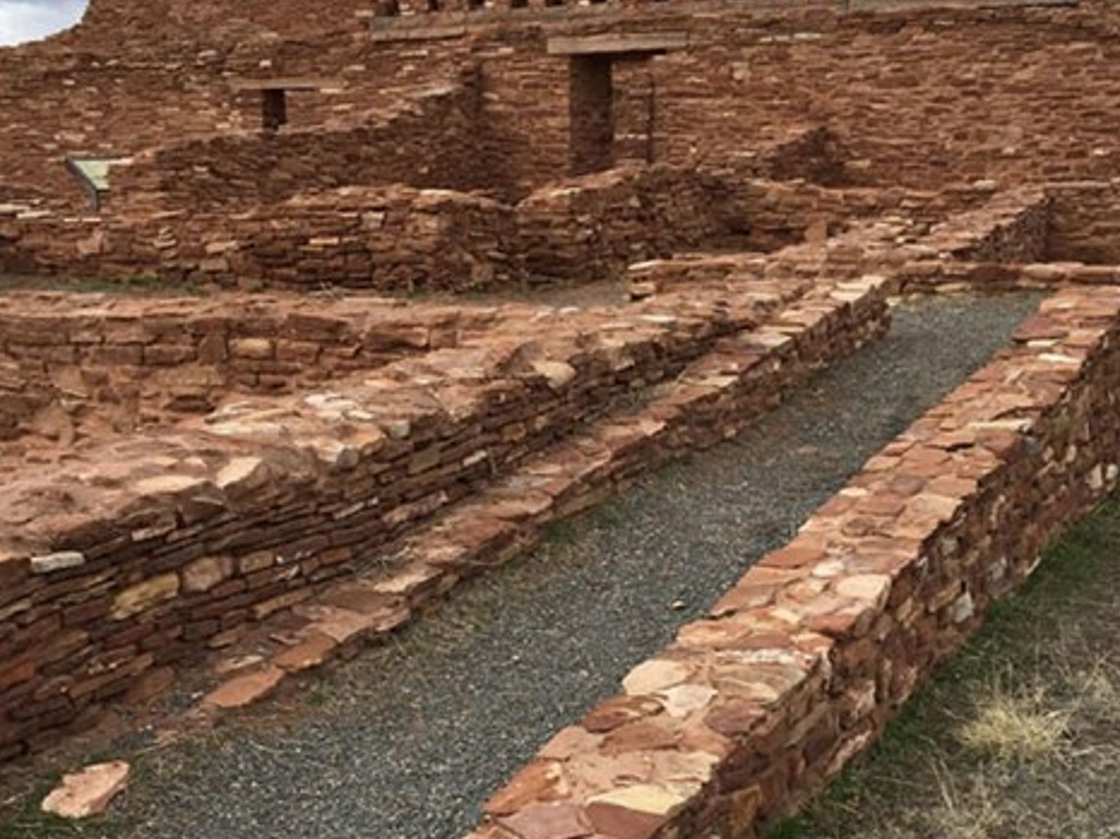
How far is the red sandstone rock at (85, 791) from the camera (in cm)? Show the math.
Endpoints: (41, 811), (130, 773)
True span ≈ 28.6 cm
Span in the image = √((130 − 41)² + (811 − 773)²) = 97 px
Focal length ≈ 1370 px
Distance from the camera = focal length × true span / span in the image = 1370 × 28.6 / 97 = 403.9 cm
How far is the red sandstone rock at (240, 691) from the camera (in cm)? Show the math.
Endpoints: (204, 707), (285, 671)
True span ≈ 30.4 cm
Span in the image = √((285 − 204)² + (707 − 671)²) = 89 px
Distance from the camera = focal length × true span / span in the image = 1370 × 30.4 / 89 = 468.0 cm
